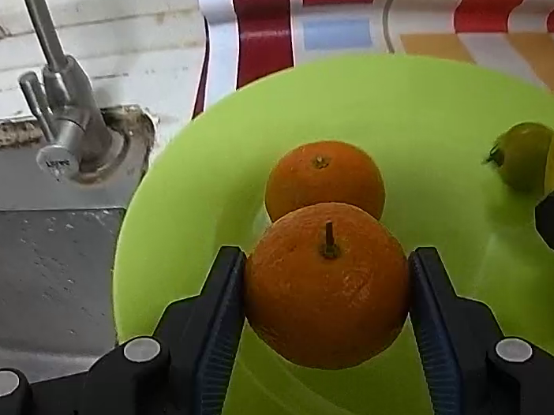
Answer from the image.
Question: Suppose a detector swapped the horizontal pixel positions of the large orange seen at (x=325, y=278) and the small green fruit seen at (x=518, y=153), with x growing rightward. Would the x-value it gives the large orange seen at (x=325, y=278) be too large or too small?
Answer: Too large

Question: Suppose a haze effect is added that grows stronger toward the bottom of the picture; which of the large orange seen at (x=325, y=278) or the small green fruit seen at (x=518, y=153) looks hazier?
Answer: The large orange

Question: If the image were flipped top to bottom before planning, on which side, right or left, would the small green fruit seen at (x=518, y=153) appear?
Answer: Right

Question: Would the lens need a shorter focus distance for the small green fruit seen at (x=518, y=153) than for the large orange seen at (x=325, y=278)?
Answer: No

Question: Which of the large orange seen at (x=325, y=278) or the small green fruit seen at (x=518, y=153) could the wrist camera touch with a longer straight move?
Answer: The small green fruit

